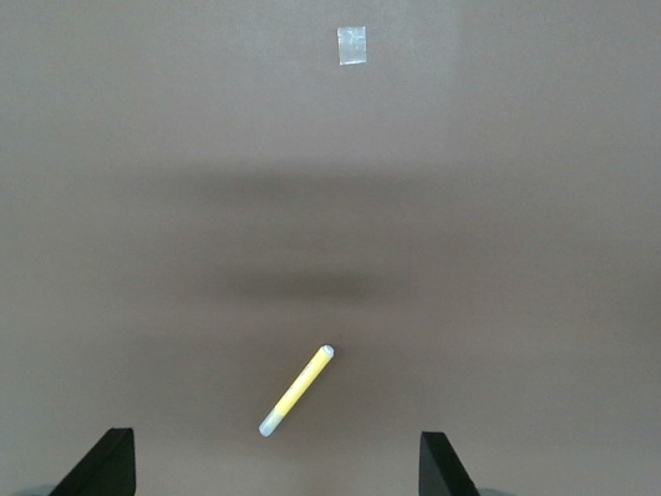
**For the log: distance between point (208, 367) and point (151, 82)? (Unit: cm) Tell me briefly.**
29.6 cm or so.

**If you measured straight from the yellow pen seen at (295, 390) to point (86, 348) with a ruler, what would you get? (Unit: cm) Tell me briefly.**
approx 23.5 cm

